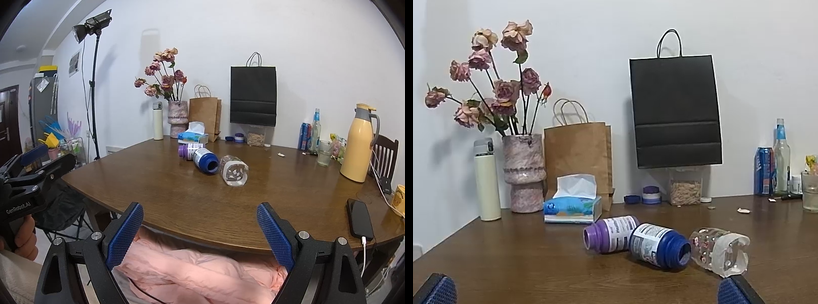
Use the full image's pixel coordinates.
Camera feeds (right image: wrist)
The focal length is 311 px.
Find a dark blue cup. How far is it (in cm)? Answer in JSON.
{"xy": [660, 246], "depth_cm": 46.4}
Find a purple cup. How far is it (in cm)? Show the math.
Pixel: (610, 234)
Edge pixels: (609, 218), (612, 253)
Span in pixels = sqrt((612 - 609)^2 + (253 - 218)^2) = 35 px
Physical span: about 6.4 cm
Distance from the camera = focal length * physical span / span in pixels = 311 * 6.4 / 35 = 56.9 cm
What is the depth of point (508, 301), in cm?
40.6
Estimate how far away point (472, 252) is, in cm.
60.9
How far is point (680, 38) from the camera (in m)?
0.912
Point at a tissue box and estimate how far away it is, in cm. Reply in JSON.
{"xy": [573, 207], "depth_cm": 77.5}
